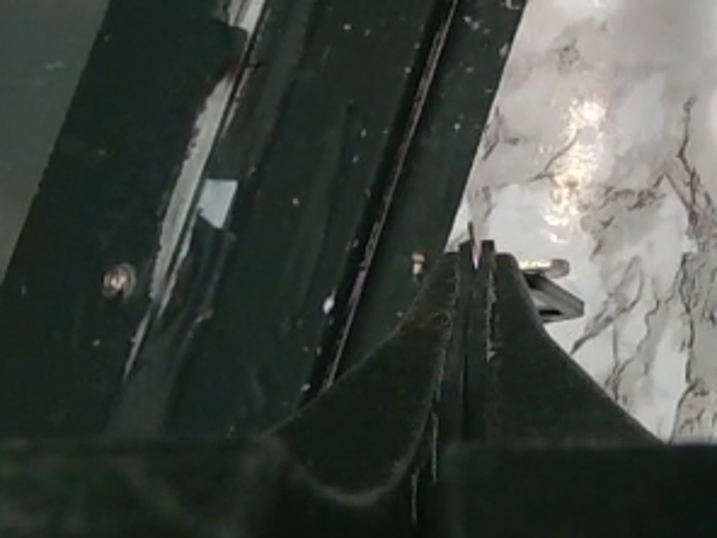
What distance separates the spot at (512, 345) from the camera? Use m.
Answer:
0.11 m.
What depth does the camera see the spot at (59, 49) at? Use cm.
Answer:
36 cm.
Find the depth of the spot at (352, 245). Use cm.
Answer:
31 cm.
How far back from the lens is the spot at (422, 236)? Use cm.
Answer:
30 cm.
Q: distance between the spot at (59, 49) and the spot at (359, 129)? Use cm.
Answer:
12 cm.
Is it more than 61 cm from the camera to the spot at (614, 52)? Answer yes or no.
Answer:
No.
